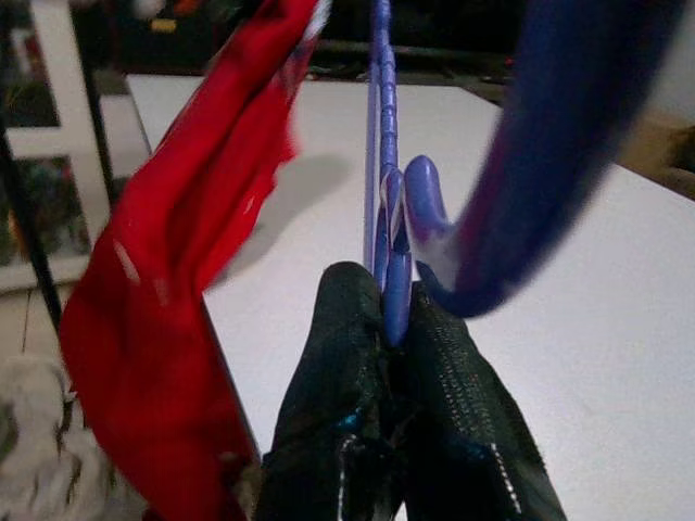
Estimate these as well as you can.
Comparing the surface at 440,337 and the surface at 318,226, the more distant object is the surface at 318,226.
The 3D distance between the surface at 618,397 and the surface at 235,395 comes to 24 centimeters.
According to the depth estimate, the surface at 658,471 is 24 centimeters from the camera.
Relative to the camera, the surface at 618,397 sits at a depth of 28 centimeters.
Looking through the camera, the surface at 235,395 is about 26 centimeters away.
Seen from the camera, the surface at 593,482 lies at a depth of 23 centimeters.
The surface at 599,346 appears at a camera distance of 32 centimeters.
